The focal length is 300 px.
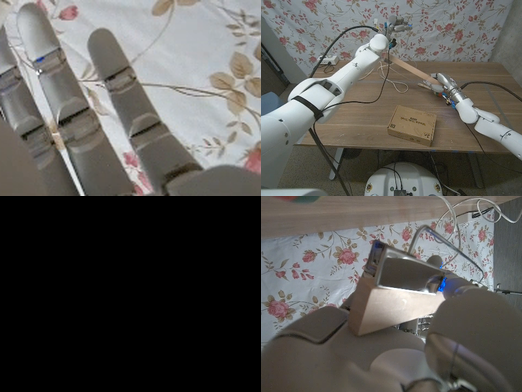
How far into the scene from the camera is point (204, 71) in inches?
13.29

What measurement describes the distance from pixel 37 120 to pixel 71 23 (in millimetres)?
248

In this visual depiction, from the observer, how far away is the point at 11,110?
0.13 m

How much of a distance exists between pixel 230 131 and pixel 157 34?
4.40 inches

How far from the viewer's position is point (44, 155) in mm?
124

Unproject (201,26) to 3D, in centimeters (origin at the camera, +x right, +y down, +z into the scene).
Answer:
(6.2, -6.1, 34.4)

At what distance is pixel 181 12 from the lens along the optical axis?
1.142ft

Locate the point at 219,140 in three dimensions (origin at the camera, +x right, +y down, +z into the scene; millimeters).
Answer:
(77, 39, 326)

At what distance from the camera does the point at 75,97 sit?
0.13 m

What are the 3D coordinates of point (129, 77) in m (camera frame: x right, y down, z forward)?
(-0.002, -0.008, 0.144)

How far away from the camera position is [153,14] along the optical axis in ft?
1.15

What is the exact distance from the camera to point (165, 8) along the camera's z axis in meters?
0.35

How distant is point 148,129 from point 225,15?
23.8cm

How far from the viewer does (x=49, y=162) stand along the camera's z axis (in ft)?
0.40

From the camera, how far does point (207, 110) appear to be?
33.2cm

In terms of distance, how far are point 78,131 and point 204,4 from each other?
0.25m
